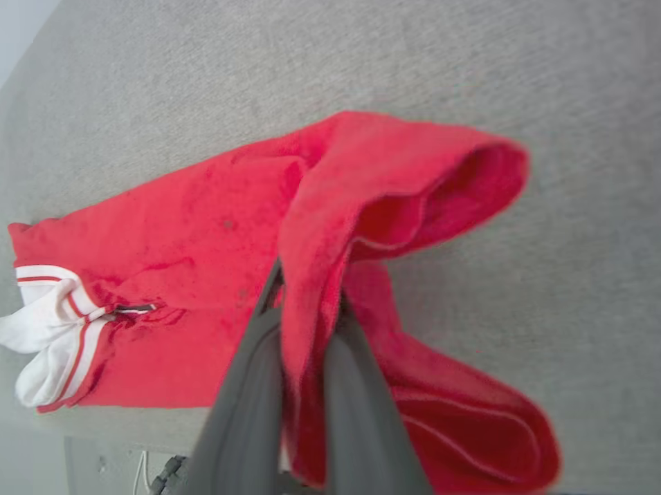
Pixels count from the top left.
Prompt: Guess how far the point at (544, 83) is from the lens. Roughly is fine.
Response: Approx. 129 mm.

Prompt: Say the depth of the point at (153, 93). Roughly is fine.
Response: Approx. 222 mm.

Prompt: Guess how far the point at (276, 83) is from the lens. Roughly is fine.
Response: Approx. 176 mm.

